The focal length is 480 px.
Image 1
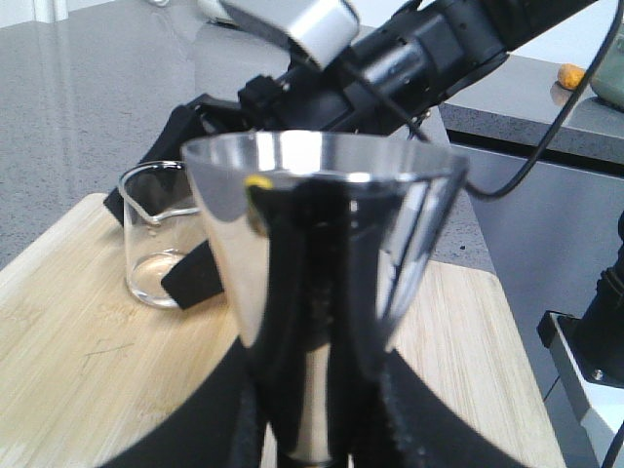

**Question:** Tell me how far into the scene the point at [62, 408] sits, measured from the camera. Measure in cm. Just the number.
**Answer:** 19.2

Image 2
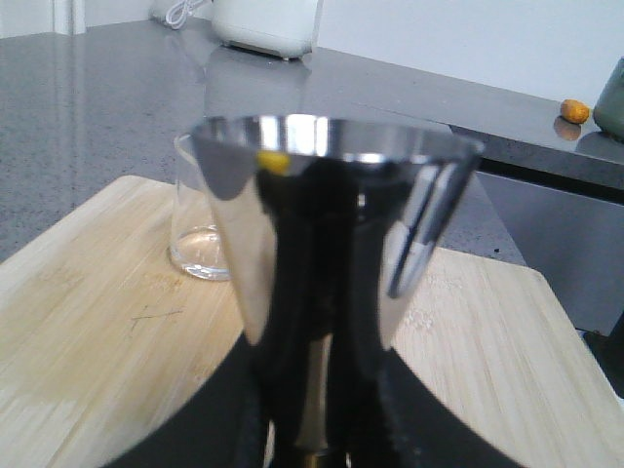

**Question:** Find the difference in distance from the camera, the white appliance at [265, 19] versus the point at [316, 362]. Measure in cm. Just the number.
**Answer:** 85.6

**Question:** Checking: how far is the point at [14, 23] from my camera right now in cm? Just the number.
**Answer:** 66.9

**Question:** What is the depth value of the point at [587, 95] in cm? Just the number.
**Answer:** 127.3

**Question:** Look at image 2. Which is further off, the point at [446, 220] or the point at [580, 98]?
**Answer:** point at [580, 98]

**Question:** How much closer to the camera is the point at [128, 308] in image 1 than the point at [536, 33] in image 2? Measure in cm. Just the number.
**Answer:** 98.1

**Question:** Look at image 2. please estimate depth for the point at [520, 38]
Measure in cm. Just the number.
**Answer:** 123.3

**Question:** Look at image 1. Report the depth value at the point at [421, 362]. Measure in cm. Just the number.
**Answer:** 24.1

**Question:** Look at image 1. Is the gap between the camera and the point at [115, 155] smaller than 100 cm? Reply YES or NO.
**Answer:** YES

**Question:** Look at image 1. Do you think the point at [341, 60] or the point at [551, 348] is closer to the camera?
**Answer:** point at [341, 60]

